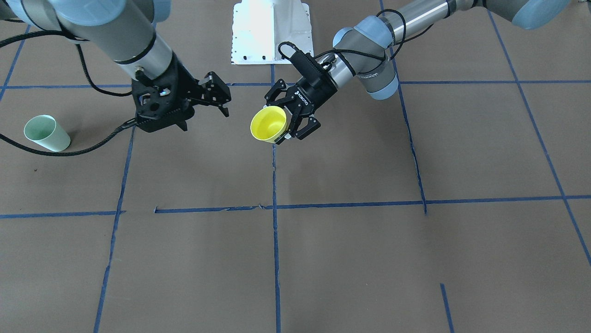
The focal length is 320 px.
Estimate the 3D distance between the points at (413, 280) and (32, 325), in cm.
87.1
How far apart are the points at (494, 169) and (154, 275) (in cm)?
94.9
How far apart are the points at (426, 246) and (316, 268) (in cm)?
28.8
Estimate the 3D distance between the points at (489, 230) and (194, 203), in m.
0.78
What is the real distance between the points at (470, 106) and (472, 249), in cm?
45.6
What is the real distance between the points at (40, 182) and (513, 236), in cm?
124.7
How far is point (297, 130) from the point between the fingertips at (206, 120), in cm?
19.1
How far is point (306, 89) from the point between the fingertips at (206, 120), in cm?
21.5
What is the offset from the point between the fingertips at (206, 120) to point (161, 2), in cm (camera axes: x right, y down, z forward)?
-4.7, -18.4, -10.5
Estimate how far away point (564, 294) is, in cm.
78.1
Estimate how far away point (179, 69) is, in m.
0.49
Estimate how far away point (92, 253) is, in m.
0.77
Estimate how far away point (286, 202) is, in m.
0.84
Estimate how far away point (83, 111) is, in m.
0.93
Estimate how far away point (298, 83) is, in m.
0.68
